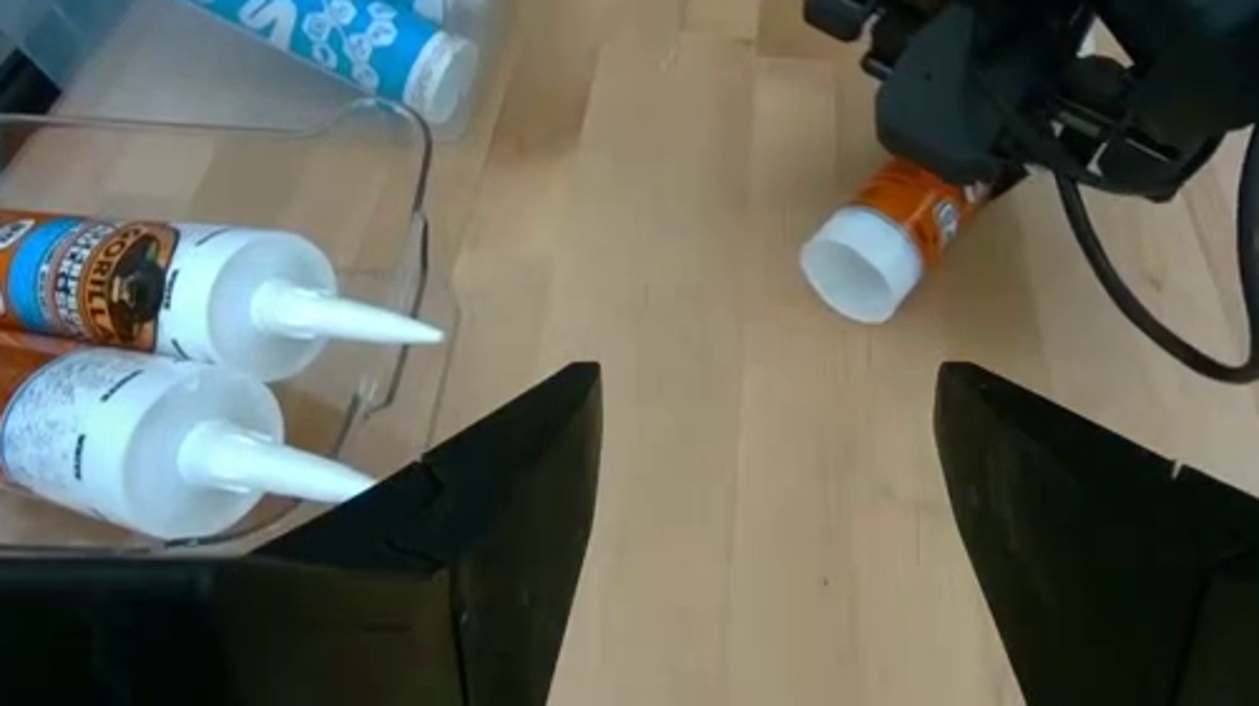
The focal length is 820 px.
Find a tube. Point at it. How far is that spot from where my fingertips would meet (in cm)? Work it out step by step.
Where the fingertips would meet: pixel (776, 405), depth: about 11.0 cm
Tube: pixel (136, 438), depth: about 22.2 cm
Ahead = object depth - fingertip depth = 22.2 - 11.0 = 11.2 cm
Right of the fingertips: about -16.5 cm
Down from the fingertips: about 2.9 cm
Straight-line distance = sqrt(ahead^2 + right^2 + down^2) = sqrt(11.2^2 + (-16.5)^2 + 2.9^2) = 20.2 cm
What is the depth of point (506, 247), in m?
0.412
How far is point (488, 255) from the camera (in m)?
0.408
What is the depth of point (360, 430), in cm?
35.3
